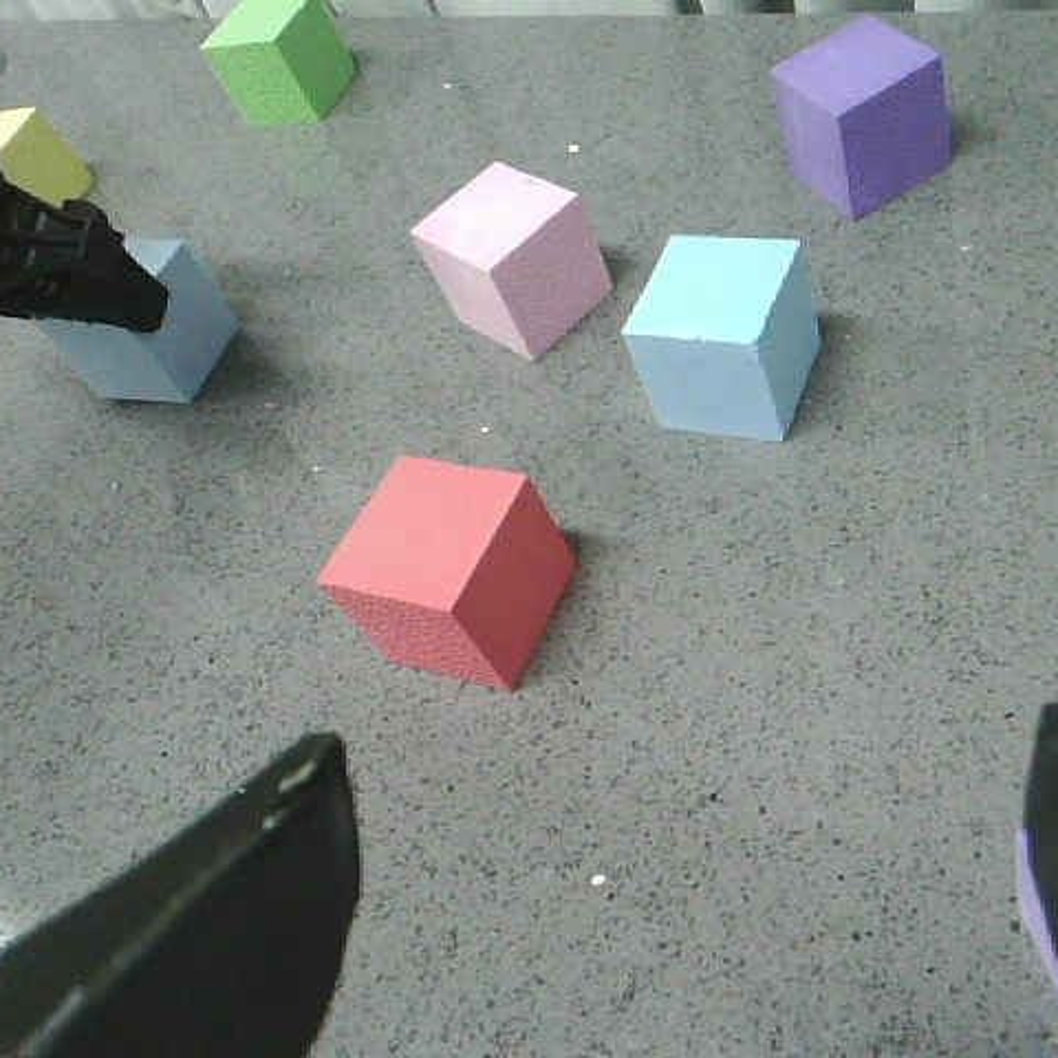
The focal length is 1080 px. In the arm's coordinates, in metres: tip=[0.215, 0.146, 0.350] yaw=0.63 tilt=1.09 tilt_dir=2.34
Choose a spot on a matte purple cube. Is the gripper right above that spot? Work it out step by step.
Matte purple cube: pixel (860, 98)
Going straight down, the gripper lands: below the image
Offset right in the image ≈ 0.037 m
Offset up in the image ≈ 0.416 m
Image right, in the arm's axes = (cos(yaw), sin(yaw)) = (cos(0.63), sin(0.63)) = (0.808, 0.589)
Image up, in the arm's axes = (-sin(yaw), cos(yaw)) = (-0.589, 0.808)
Move = offset right × image right + offset up × image up = 0.037 × (0.808, 0.589) + 0.416 × (-0.589, 0.808) = (-0.215, 0.358) m
New position = tip + move = (0.215, 0.146) + (-0.215, 0.358) = (0.000, 0.504) m
Length of the move = √((-0.215)² + 0.358²) = 0.418 m
Lined up (within 0.02 m)? 0.418 ≥ 0.02, so no
